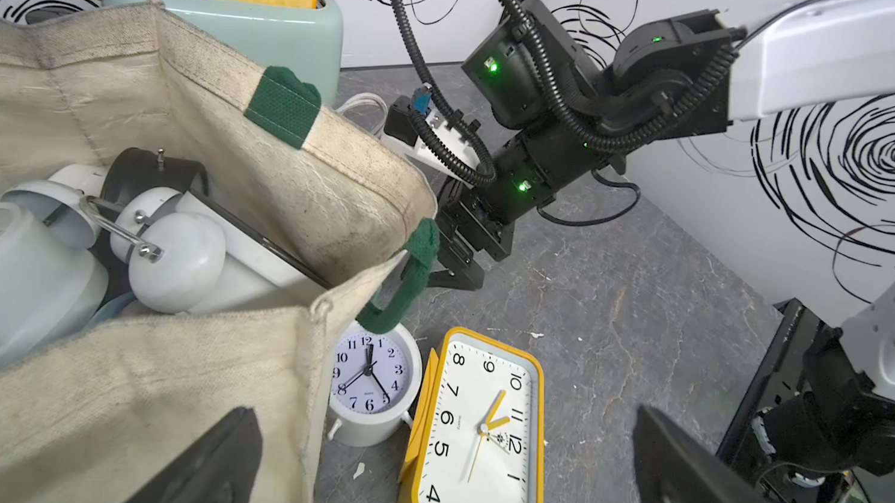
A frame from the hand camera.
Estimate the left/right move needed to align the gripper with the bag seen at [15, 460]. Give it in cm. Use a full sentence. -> The sideways correction needed to align the end effector with the bag seen at [15, 460] is 12.5cm left.
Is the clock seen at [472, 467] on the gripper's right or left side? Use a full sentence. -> Relative to the end effector, the clock seen at [472, 467] falls on the right.
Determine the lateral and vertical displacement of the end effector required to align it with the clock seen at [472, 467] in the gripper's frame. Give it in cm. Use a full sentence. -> To center the clock seen at [472, 467] on the tool axis, the gripper moves 1.9cm right and 22.2cm down.
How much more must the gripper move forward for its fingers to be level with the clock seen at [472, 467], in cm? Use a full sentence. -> The along-axis distance from the fingertips to the clock seen at [472, 467] works out to 12.1cm.
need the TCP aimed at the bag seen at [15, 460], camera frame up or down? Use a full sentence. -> For the jaws to point directly at the bag seen at [15, 460], the camera frame direction is down.
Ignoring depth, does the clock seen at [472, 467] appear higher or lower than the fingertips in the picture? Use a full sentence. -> The clock seen at [472, 467] is lower in the picture.
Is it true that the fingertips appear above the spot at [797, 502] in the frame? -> Yes.
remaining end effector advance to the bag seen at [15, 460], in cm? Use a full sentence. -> The fingertips would draw level with the bag seen at [15, 460] after a forward move of 0.9cm.
